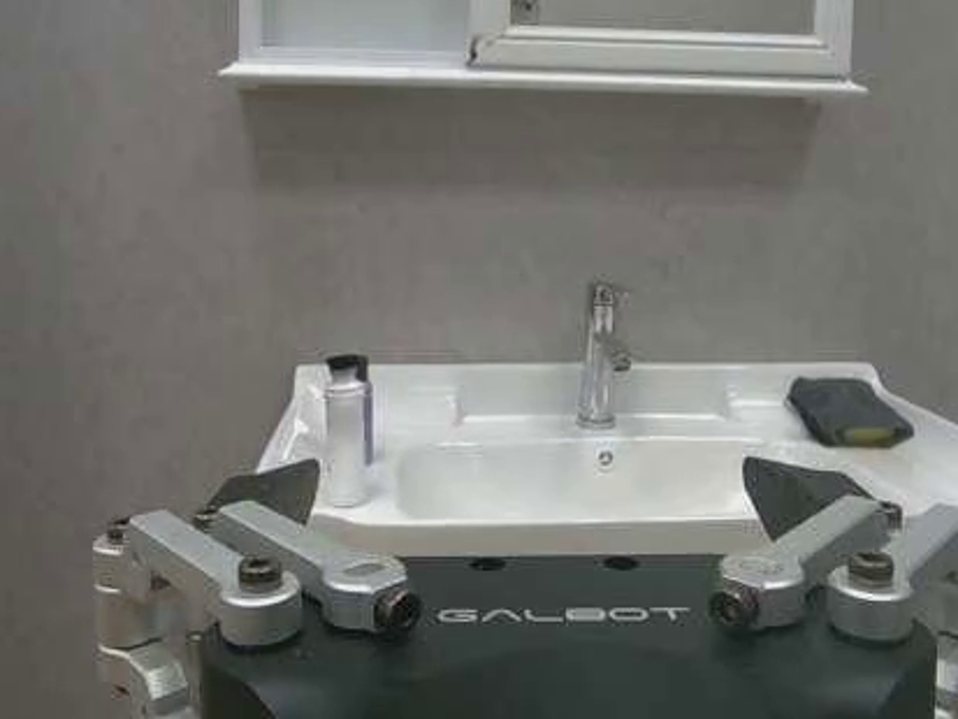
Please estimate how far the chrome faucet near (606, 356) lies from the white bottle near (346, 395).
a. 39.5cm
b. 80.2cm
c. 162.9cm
a. 39.5cm
